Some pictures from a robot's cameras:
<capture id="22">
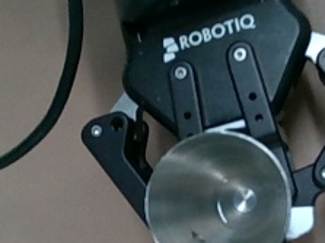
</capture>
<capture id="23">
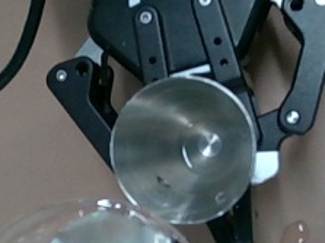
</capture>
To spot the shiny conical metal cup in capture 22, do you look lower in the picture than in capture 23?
yes
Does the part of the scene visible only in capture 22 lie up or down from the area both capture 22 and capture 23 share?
up
